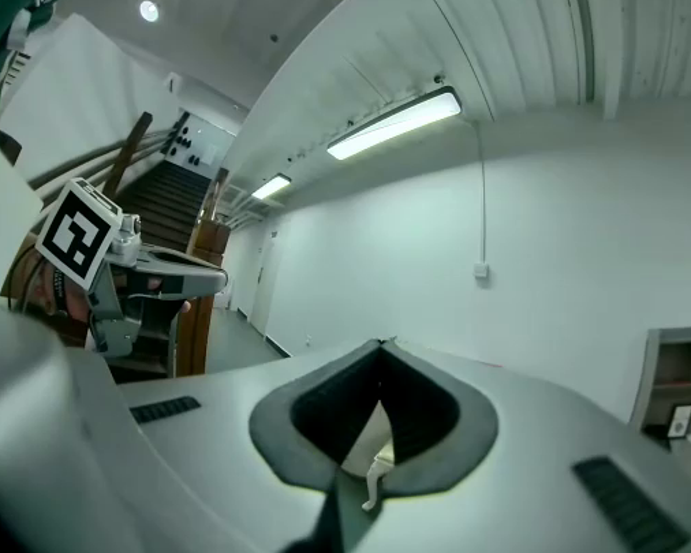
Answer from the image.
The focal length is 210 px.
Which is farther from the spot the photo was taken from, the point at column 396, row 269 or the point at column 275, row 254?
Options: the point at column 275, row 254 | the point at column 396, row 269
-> the point at column 275, row 254
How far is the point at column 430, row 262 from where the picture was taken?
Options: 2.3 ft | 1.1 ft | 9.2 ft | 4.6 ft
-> 4.6 ft
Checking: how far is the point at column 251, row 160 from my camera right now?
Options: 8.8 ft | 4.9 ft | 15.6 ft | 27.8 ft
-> 8.8 ft
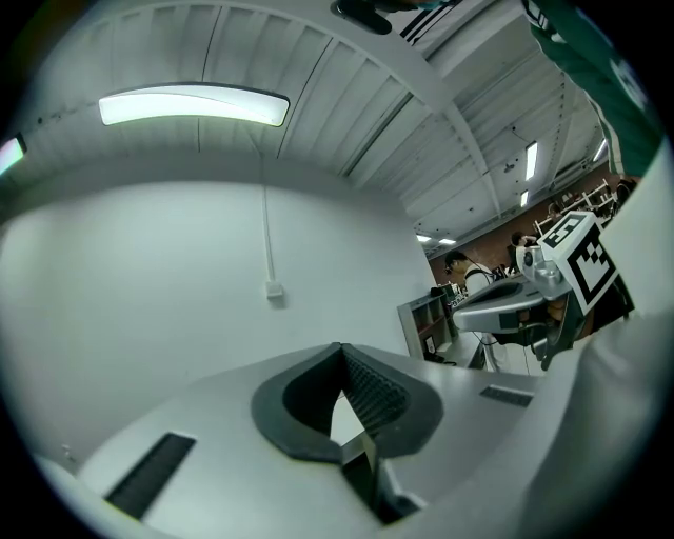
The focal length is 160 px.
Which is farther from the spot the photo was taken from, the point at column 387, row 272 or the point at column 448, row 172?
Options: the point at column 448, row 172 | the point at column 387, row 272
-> the point at column 448, row 172
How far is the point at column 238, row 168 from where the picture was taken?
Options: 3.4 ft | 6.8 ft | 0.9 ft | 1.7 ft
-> 3.4 ft
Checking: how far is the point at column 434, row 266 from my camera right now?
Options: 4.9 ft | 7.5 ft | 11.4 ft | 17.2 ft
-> 17.2 ft
